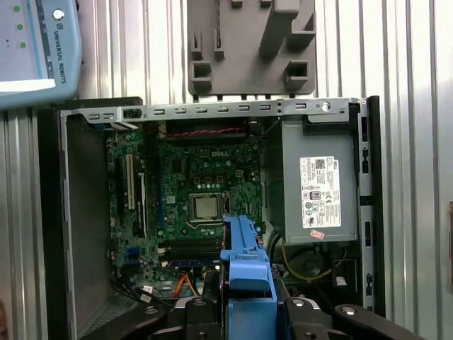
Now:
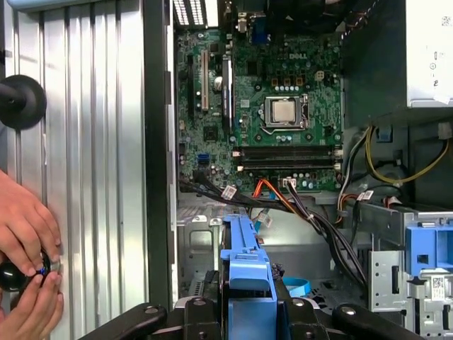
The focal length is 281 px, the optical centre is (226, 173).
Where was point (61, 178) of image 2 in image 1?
[6, 268]
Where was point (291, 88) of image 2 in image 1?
[213, 185]
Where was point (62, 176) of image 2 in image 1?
[6, 266]
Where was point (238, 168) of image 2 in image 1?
[163, 264]
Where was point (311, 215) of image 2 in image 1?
hidden
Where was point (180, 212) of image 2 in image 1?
[104, 313]
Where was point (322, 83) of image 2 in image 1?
[243, 179]
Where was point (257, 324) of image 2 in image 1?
moved
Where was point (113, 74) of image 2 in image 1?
hidden
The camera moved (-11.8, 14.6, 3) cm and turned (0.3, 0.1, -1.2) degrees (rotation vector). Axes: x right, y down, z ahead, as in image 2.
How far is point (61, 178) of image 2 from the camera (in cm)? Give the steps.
In image 1: (6, 268)
Lens distortion: small
With the camera's turn undone = (6, 268) rotated by (-0.3, -0.1, 1.2) degrees = (3, 265)
Parallax in y = 265 - 178 = 87 px
Pixels from centre = 265 - 173 = 92 px
Depth = (focal length * move down - pixels from centre * move ahead) / parallax = (281 * 14.6 - 92 * 3) / 87 = (4102.6 - 276) / 87 = 3826.6 / 87 = 44.0 cm
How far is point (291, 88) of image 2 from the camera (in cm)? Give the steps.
In image 1: (213, 185)
Lens distortion: small
With the camera's turn undone = (213, 185) rotated by (-0.3, -0.1, 1.2) degrees = (212, 186)
Parallax in y = 186 - 88 = 98 px
Pixels from centre = 186 - 173 = 13 px
Depth = (focal length * move down - pixels from centre * move ahead) / parallax = (281 * 14.6 - 13 * 3) / 98 = (4102.6 - 39) / 98 = 4063.6 / 98 = 41.5 cm
